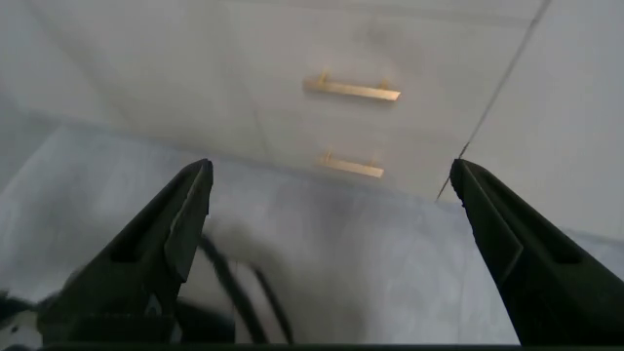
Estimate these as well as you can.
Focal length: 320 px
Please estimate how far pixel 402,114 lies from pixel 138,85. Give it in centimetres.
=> 58.4
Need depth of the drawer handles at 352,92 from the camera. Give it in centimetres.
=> 53.0
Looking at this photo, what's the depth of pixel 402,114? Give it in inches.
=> 22.1
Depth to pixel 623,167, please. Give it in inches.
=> 20.8
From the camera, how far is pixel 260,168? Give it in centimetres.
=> 88.5
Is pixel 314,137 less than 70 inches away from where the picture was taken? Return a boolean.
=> true
